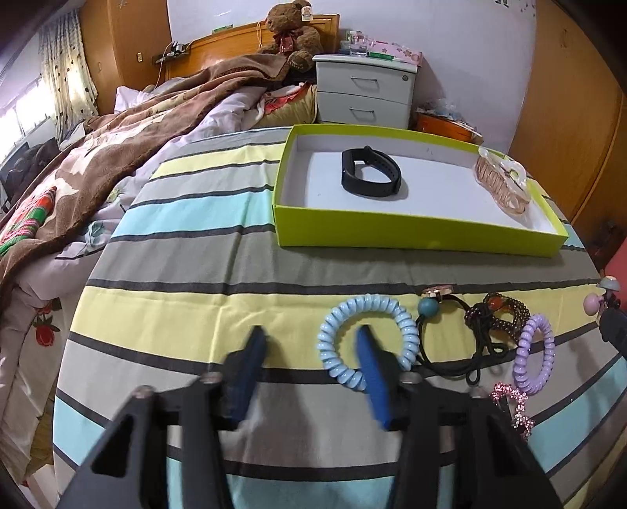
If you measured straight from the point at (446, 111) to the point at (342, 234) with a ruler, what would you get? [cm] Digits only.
125.7
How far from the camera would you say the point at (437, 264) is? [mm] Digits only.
153
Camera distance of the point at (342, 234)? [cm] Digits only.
15.1
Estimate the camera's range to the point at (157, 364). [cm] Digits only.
11.5
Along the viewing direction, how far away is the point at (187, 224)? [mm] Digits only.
184
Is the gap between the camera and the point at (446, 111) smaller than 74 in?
yes
